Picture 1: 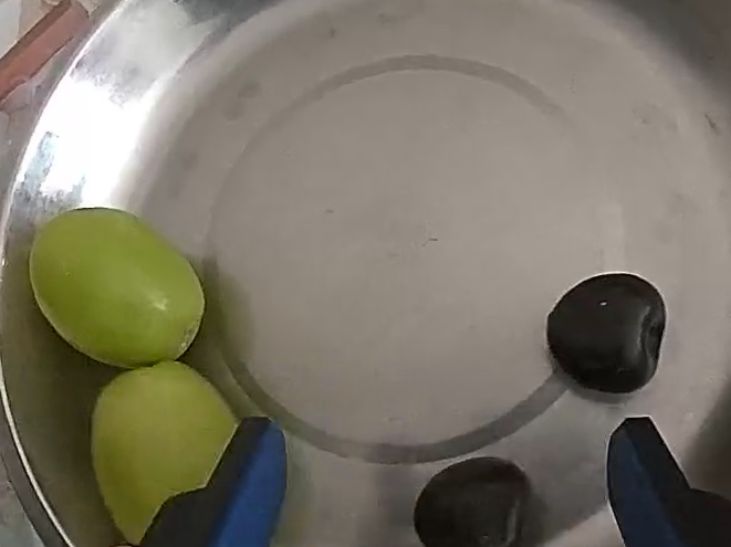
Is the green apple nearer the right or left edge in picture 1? left
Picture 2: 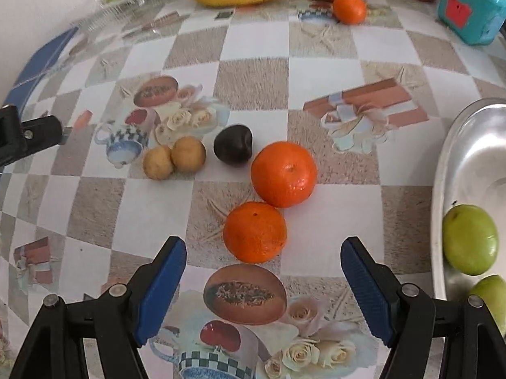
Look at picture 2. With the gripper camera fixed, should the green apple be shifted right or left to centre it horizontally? left
